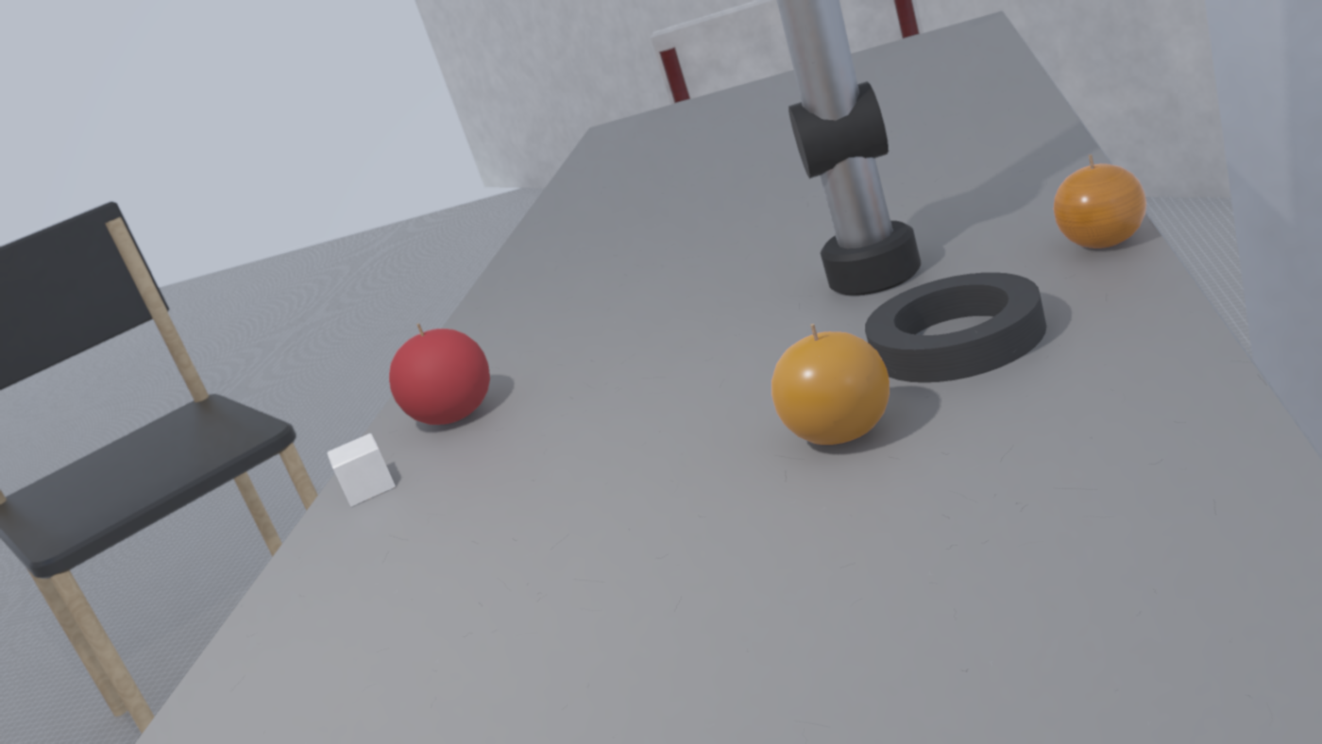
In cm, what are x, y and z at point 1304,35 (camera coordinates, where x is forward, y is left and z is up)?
(134.6, -70.0, 36.6)

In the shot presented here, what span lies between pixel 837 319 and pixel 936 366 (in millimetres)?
157

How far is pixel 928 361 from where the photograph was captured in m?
0.780

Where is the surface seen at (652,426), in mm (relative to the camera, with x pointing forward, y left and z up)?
(856, 6, -38)

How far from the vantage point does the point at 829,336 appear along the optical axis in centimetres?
73.6

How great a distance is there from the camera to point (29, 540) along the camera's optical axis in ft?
6.259

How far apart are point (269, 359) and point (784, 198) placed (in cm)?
319.5

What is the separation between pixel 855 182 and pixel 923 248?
0.111 metres

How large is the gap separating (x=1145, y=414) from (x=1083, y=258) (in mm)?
244

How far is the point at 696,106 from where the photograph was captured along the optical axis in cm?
181.7

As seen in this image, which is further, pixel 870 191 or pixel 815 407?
pixel 870 191

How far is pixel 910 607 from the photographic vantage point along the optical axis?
0.584m

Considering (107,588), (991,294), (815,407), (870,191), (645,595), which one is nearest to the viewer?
(645,595)

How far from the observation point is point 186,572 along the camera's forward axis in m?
2.765

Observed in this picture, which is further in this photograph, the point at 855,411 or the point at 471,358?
the point at 471,358

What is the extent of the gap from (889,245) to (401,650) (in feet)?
1.555

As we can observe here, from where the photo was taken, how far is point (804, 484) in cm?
71.9

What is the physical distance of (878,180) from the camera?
0.941 meters

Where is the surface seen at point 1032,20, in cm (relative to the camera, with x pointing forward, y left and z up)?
(305.2, -91.7, 86.8)

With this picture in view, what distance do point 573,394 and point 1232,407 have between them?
0.475 meters

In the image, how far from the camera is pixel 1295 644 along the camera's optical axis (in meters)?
0.488

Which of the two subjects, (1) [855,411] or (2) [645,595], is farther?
(1) [855,411]

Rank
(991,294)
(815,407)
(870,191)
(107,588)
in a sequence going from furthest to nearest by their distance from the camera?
(107,588), (870,191), (991,294), (815,407)
